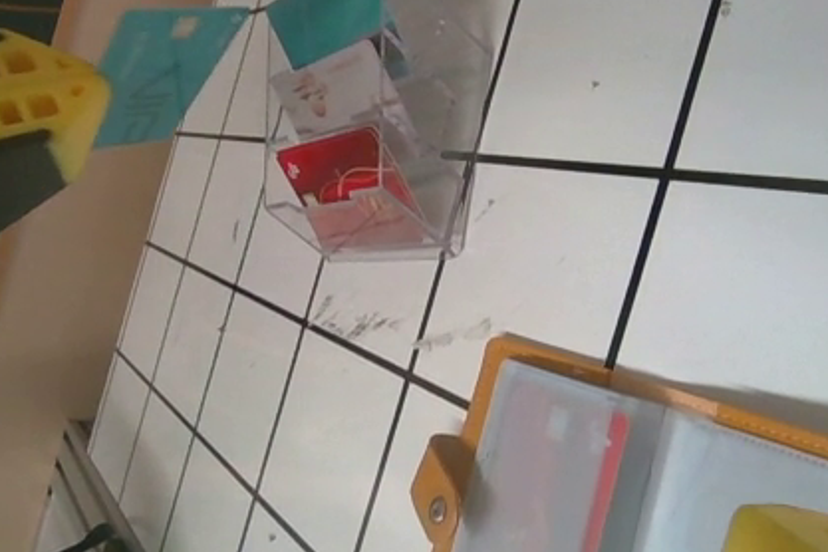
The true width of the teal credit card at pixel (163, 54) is 0.06m.
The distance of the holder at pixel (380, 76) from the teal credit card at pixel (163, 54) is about 0.09m.
